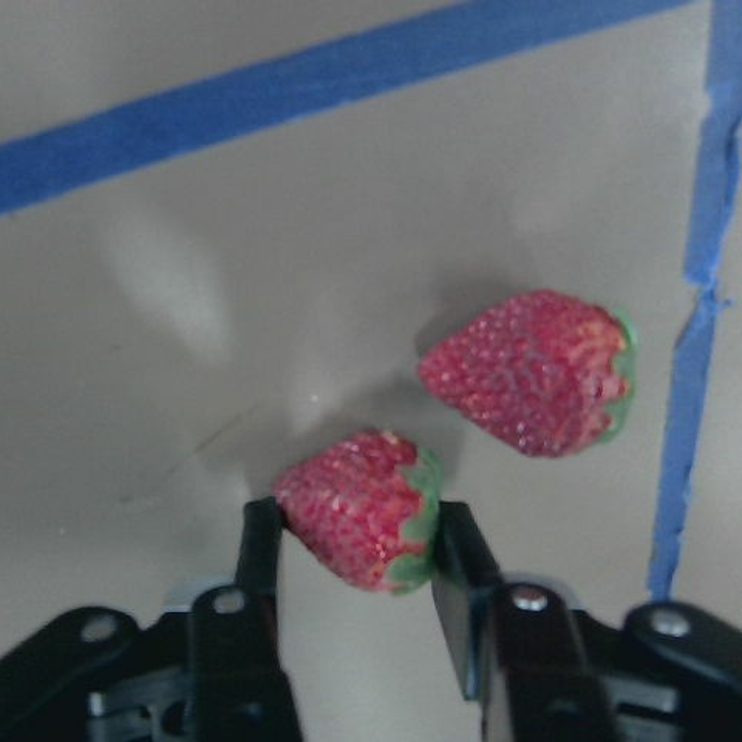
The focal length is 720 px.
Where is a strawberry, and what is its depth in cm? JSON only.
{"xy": [540, 370], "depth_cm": 12.5}
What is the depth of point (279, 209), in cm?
12.2
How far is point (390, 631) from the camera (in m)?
0.198
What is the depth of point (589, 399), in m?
0.123
